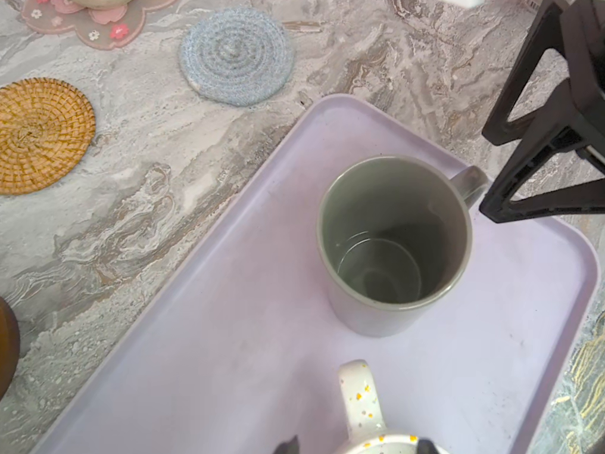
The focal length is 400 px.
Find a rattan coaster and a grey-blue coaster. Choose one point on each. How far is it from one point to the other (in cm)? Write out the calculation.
Rattan coaster: pixel (30, 130), depth ≈ 34.2 cm
Grey-blue coaster: pixel (236, 53), depth ≈ 37.6 cm
Offset in the image plane ≈ 18.3 cm
Depth offset = 37.6 − 34.2 = 3.4 cm
Distance = √(offset in the image plane² + depth offset²) = √(18.3² + 3.4²) = 18.6 cm
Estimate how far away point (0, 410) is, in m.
0.275
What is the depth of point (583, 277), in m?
0.317
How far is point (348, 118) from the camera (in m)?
0.361
